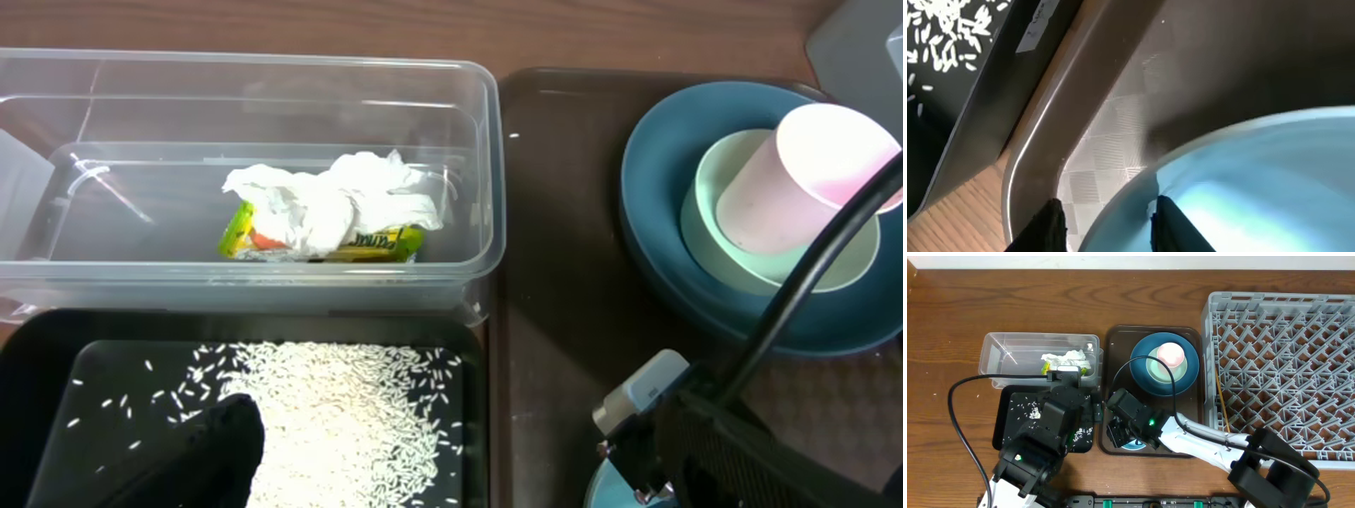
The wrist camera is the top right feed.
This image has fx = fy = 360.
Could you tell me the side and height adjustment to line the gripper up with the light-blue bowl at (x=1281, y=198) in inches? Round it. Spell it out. Two inches right, zero inches up
